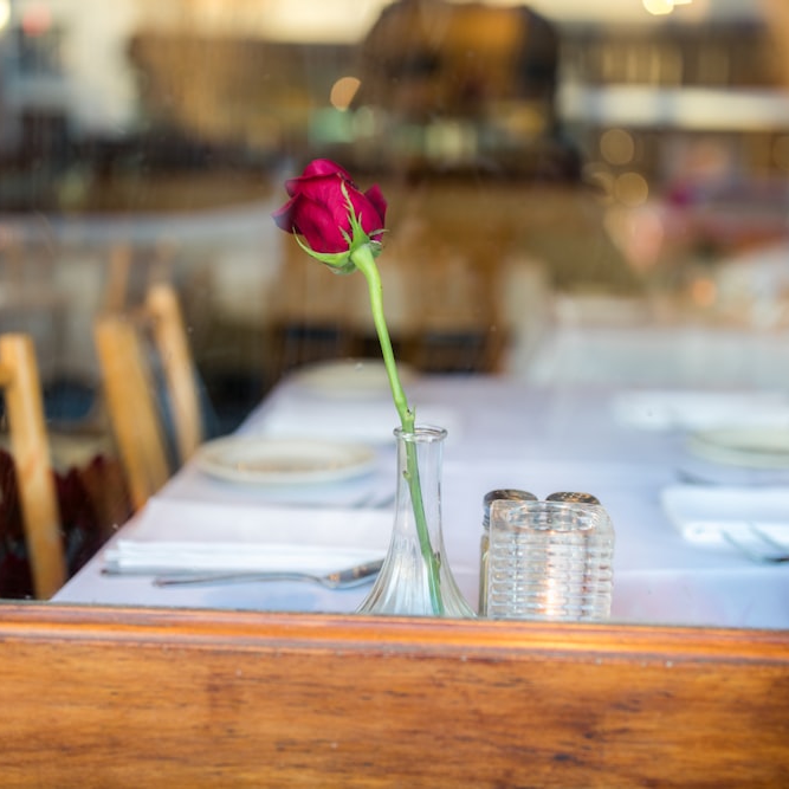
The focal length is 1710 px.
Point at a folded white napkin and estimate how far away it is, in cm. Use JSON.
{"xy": [246, 538], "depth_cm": 161.2}
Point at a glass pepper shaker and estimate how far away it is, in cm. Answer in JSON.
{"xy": [486, 536], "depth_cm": 133.6}
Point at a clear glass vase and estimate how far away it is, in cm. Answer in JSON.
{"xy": [406, 547], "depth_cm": 130.3}
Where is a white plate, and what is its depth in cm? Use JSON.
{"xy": [283, 460], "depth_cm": 196.9}
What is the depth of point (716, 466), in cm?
201.6
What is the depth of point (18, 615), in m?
1.228
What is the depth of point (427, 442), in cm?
128.4
